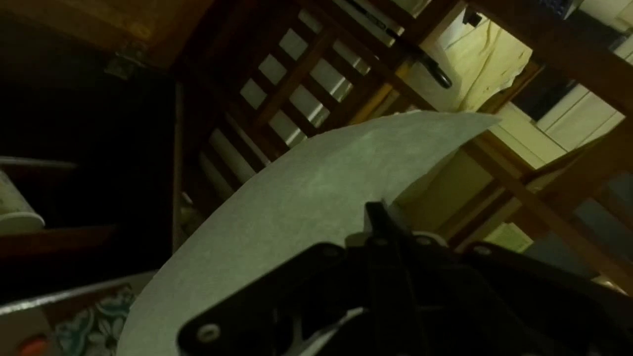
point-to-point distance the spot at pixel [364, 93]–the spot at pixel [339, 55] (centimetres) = 13.6
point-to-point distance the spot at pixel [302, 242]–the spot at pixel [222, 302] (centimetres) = 7.5
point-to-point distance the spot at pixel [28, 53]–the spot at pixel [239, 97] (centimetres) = 62.0
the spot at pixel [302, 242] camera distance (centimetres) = 16.9
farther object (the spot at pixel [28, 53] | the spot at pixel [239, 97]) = spot at pixel [239, 97]
